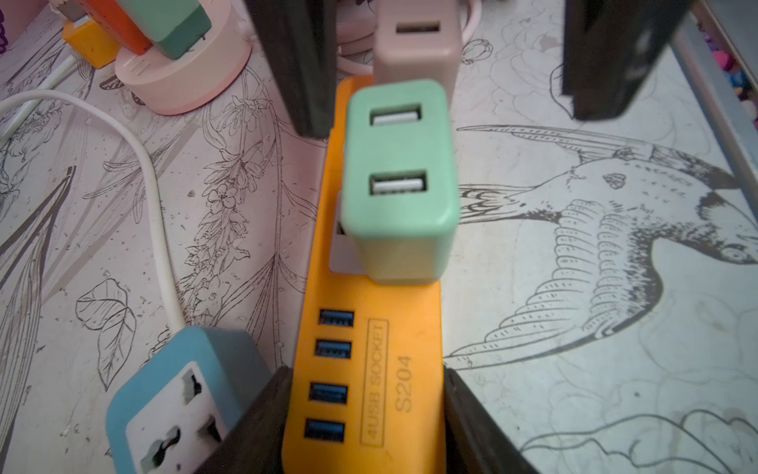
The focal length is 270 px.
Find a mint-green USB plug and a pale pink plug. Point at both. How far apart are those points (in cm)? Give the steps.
Mint-green USB plug: pixel (397, 164), depth ≈ 6.4 cm
Pale pink plug: pixel (413, 44), depth ≈ 8.1 cm
Offset in the image plane ≈ 3.9 cm
Depth offset = 8.1 − 6.4 = 1.7 cm
Straight-line distance = √(offset in the image plane² + depth offset²) = √(3.9² + 1.7²) = 4.3 cm
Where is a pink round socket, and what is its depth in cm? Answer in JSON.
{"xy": [180, 74], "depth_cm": 18.5}
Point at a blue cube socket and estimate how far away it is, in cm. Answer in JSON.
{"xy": [180, 398], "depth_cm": 8.9}
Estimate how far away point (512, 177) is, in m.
0.135
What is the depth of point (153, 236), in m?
0.171
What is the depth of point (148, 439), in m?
0.086
